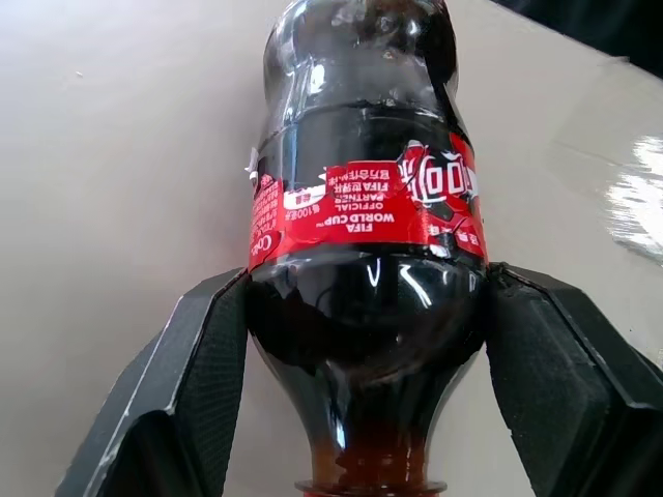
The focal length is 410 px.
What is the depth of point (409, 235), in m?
0.08
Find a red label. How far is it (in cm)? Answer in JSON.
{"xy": [418, 197], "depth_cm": 8.7}
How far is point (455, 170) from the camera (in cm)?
9.4
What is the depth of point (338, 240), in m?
0.08
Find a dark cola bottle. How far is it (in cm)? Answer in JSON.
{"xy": [367, 268], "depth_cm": 7.9}
